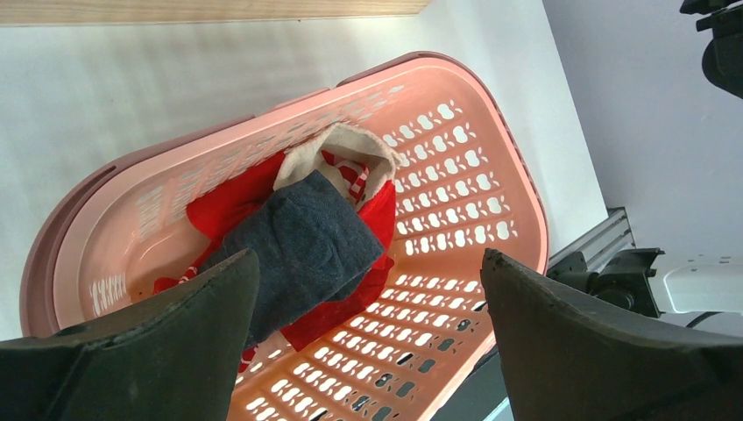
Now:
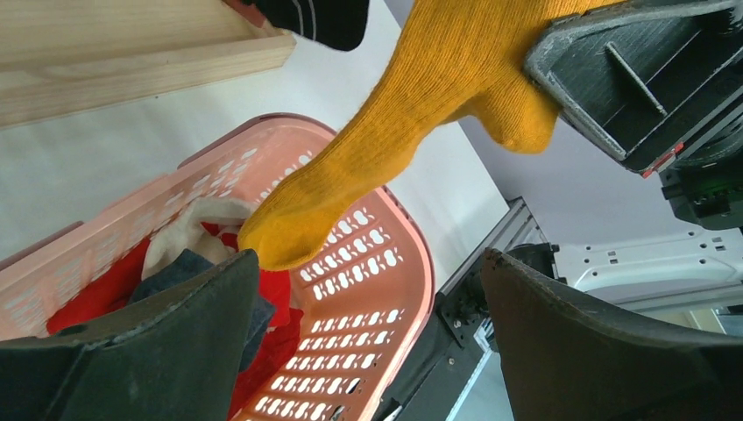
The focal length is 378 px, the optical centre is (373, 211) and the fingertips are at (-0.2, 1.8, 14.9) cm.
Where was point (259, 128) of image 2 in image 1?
[415, 64]
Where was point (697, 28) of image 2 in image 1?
out of view
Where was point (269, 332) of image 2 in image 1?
[369, 272]
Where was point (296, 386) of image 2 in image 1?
[378, 329]
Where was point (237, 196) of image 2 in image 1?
[370, 130]
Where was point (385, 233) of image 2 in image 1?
[506, 204]
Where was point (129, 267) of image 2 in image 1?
[262, 175]
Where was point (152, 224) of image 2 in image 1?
[293, 139]
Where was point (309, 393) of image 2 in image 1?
[393, 339]
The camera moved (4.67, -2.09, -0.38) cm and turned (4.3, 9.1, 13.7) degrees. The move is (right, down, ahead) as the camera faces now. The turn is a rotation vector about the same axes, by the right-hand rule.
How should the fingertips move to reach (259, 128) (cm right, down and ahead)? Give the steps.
In image 1: (415, 64)
Lens distortion: small
With the camera's turn undone = (415, 64) rotated by (-4.3, -9.1, -13.7) degrees = (323, 97)
Parallax in x = 323 - 259 = 64 px
Pixels from centre = 323 - 373 = -50 px
Depth = (focal length × move right - pixels from centre × move ahead) / parallax = (378 × 4.67 - (-50) × (-0.38)) / 64 = (1765.26 - 19) / 64 = 1746.26 / 64 = 27.3 cm
Right of the camera = (x - centre x) × depth / focal length = (259 - 373) × 27.3 / 378 = -8.2 cm
Down from the camera = (y - centre y) × depth / focal length = (128 - 211) × 27.3 / 378 = -6.0 cm
Offset = (right, down, depth) - fingertips = (-8.2, -6.0, 27.3) - (-0.2, 1.8, 14.9) = (-8.0, -7.8, 12.4) cm
If I closed now, would that point be between the fingertips? no
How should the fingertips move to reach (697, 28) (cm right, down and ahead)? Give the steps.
In image 1: out of view, so can't triangulate
Depth by eye ≈ 14.8 cm
Right of the camera ≈ 12.9 cm
Down from the camera ≈ -7.3 cm
Offset = (right, down, depth) - fingertips = (12.9, -7.3, 14.8) - (-0.2, 1.8, 14.9) = (13.1, -9.1, -0.1) cm
If I closed now, would that point be between the fingertips? no
